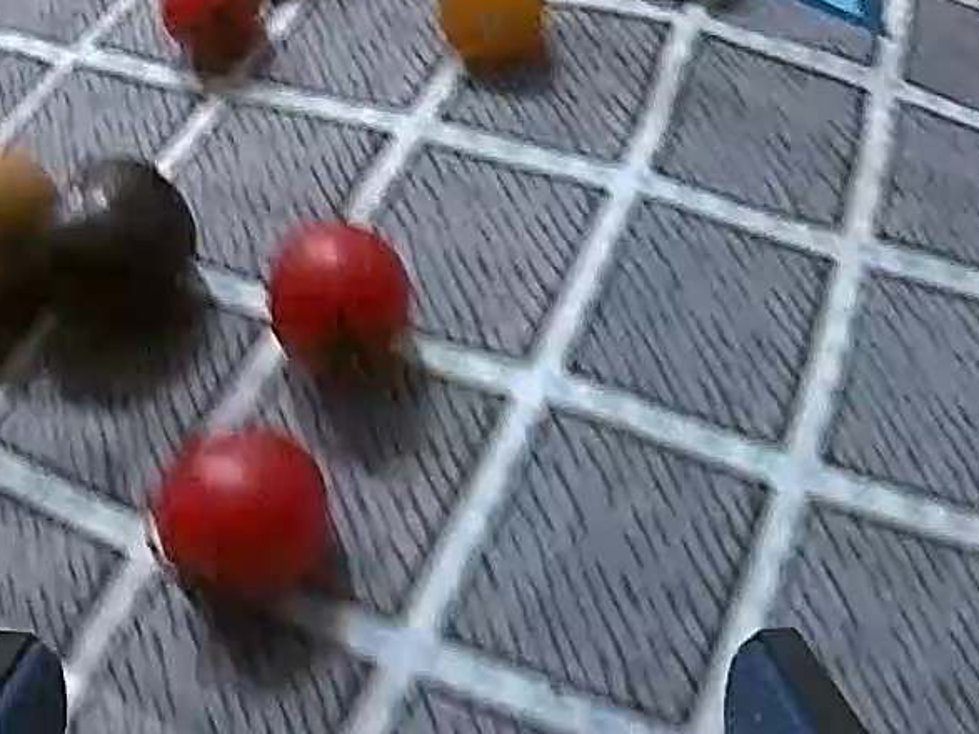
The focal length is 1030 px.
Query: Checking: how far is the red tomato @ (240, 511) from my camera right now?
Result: 4.8in
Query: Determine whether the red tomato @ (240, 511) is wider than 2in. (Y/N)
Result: N
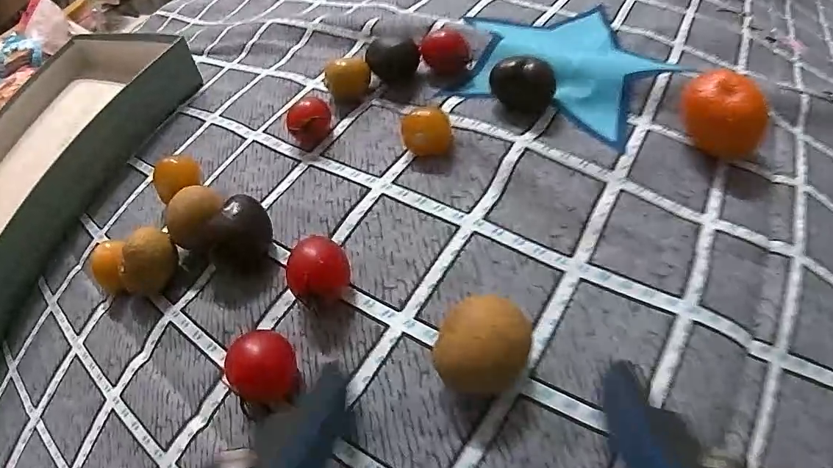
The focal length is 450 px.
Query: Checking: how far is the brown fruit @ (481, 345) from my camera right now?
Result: 4.4in
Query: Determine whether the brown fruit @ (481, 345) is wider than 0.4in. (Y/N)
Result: Y
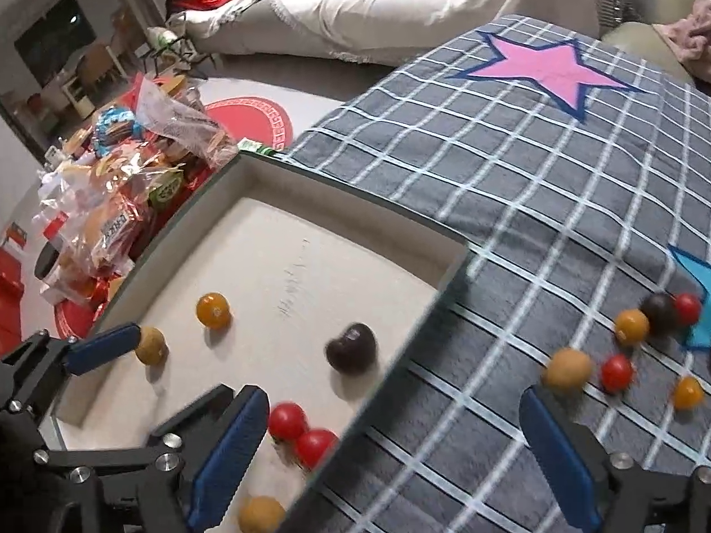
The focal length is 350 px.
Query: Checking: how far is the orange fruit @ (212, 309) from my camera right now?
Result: 8.0in
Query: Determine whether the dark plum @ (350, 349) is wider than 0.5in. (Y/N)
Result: Y
